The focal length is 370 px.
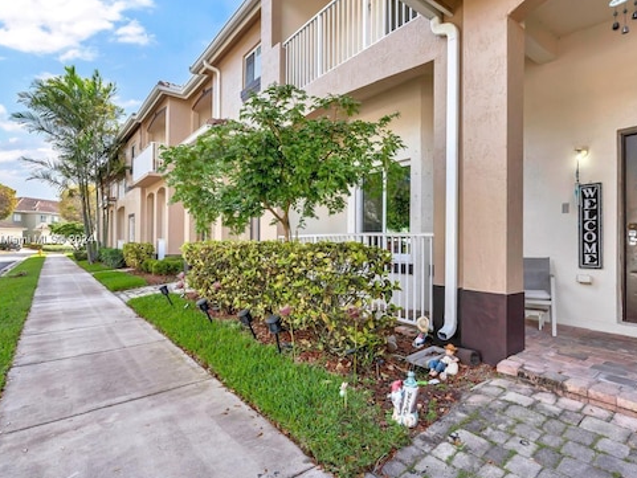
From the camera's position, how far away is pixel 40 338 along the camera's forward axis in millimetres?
5876

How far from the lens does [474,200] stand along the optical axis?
3.83 metres

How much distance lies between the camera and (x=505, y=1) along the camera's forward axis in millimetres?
3637

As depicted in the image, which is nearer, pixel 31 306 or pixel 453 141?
pixel 453 141

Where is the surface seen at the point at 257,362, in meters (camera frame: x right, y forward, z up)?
(-0.65, 4.14, -1.35)

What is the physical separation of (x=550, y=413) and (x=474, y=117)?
289 centimetres

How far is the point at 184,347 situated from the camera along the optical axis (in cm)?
510

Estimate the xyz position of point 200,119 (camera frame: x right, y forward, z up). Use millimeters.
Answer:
(-4660, 15417, 4779)

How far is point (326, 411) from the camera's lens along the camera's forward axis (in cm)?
293

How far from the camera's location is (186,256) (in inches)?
315

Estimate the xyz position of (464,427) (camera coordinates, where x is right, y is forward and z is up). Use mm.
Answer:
(1090, 2680, -1400)

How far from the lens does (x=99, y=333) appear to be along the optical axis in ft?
20.1

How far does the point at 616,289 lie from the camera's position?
4.46 metres

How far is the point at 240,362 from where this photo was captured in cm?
419

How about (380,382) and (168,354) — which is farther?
(168,354)

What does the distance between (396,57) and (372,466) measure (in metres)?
4.78

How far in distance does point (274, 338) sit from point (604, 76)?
217 inches

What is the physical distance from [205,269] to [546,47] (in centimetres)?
640

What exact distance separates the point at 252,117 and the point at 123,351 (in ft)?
11.5

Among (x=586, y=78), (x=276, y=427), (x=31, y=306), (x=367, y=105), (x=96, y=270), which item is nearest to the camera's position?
(x=276, y=427)

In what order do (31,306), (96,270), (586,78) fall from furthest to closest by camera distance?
(96,270)
(31,306)
(586,78)

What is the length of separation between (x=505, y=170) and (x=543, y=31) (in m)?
2.61

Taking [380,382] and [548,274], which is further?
[548,274]
